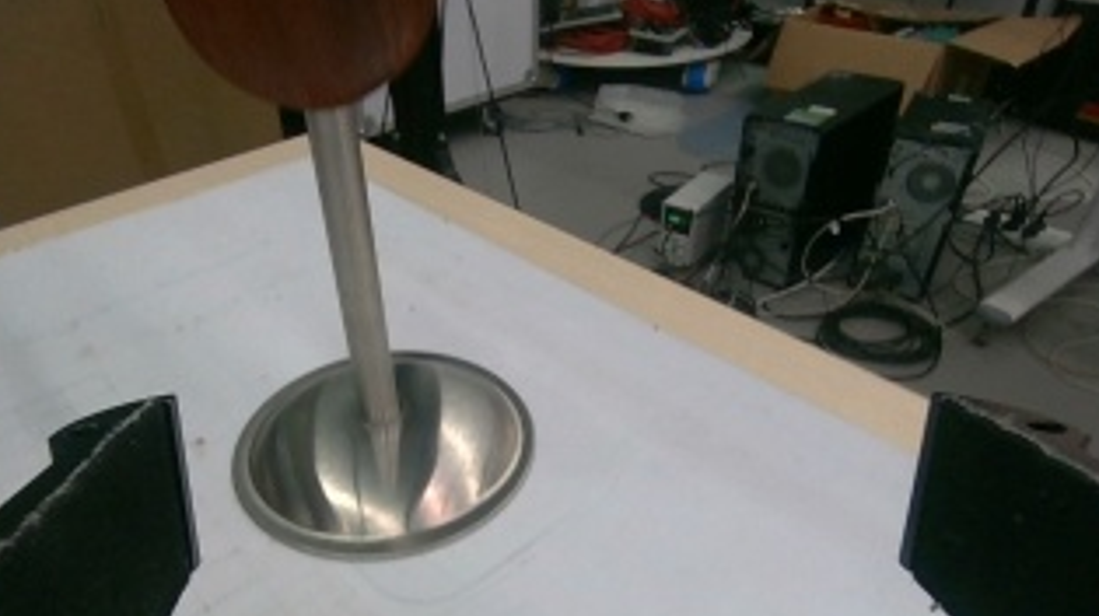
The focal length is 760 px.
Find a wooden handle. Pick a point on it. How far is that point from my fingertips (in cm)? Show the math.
Where the fingertips would meet: pixel (525, 438), depth ≈ 11.2 cm
Wooden handle: pixel (309, 36), depth ≈ 20.4 cm
Ahead = object depth − fingertip depth = 20.4 − 11.2 = 9.2 cm
Right of the fingertips ≈ -5.1 cm
Down from the fingertips ≈ -10.3 cm
Total distance = √(ahead² + right² + down²) = √(9.2² + (-5.1)² + (-10.3)²) = 14.7 cm
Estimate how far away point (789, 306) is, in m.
1.625
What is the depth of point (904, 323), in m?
1.552
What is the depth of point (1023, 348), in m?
1.478
